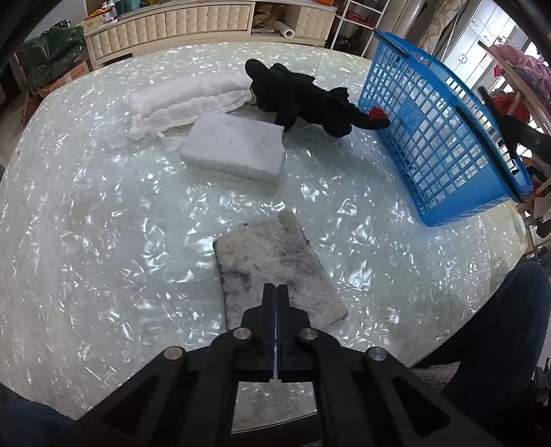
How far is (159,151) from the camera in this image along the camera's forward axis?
19.4 centimetres

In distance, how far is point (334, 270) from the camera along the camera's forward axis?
17.4 centimetres

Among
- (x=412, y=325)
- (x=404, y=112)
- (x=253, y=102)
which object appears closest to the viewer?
(x=412, y=325)

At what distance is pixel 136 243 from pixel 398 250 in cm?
23.9

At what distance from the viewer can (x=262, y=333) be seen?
78 mm

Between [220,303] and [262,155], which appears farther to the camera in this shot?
[262,155]

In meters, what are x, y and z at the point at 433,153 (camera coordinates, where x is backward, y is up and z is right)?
(-0.167, 0.070, 0.155)

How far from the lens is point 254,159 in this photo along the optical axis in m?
0.181

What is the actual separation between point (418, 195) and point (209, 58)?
377mm

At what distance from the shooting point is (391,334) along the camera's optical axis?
15.9 cm

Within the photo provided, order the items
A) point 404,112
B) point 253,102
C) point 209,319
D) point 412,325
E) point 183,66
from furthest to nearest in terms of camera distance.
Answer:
point 183,66
point 253,102
point 404,112
point 412,325
point 209,319

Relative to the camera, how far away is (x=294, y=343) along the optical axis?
0.073 metres

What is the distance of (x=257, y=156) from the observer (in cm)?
18.2

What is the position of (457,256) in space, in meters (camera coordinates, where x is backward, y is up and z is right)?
(-0.208, -0.039, 0.232)

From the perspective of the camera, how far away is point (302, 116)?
8.43 inches

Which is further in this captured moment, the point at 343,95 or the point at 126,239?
the point at 343,95

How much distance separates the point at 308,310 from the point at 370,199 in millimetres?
130

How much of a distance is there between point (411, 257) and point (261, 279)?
0.507 feet

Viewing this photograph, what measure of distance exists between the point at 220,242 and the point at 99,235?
4.61 inches

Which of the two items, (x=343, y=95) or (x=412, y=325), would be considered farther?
(x=343, y=95)

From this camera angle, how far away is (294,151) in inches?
8.62

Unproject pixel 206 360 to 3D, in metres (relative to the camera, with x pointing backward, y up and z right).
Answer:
(-0.059, -0.044, -0.023)

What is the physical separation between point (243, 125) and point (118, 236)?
0.149m
